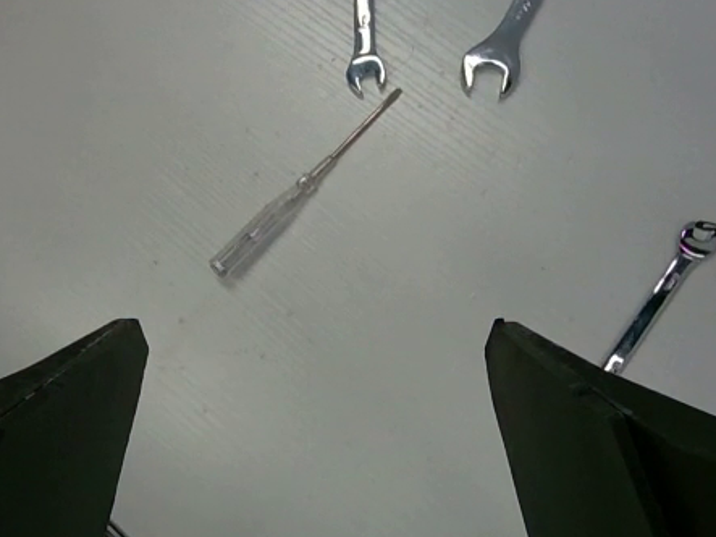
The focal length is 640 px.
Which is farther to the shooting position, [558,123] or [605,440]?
[558,123]

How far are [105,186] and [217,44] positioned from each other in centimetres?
10.1

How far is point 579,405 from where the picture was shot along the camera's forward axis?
0.320 ft

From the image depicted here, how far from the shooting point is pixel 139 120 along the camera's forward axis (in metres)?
0.346

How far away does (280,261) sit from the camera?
33.3 centimetres

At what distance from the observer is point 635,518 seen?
0.082m

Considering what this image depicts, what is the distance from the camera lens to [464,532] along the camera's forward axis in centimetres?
31.7

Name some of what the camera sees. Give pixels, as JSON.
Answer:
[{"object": "clear-handled screwdriver", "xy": [293, 191]}]

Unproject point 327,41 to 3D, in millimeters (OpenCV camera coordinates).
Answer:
(-17, -122, 338)

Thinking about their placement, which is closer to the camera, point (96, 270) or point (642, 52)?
point (642, 52)

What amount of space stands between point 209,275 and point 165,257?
0.027 m

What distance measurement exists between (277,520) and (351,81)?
229 millimetres

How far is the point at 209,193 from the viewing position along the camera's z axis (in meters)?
0.339

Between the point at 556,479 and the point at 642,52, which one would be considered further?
the point at 642,52

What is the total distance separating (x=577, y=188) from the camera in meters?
0.321

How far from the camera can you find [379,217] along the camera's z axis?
12.99 inches

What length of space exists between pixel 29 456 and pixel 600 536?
0.270 ft

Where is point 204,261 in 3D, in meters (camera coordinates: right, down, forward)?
(-0.083, -0.004, 0.338)
